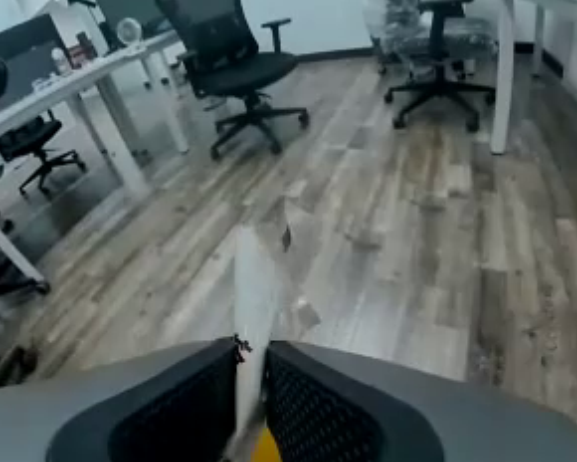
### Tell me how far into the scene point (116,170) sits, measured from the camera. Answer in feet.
Depth: 6.4 ft.

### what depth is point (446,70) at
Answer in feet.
That's 5.7 ft.

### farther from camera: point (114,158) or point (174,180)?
My answer is point (114,158).

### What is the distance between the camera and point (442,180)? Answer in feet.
It's about 3.9 ft away.

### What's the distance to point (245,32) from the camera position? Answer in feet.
About 5.2 ft from the camera.

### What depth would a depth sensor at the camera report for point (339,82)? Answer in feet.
Estimated at 7.5 ft.

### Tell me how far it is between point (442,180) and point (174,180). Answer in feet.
Roughly 4.5 ft in a straight line.

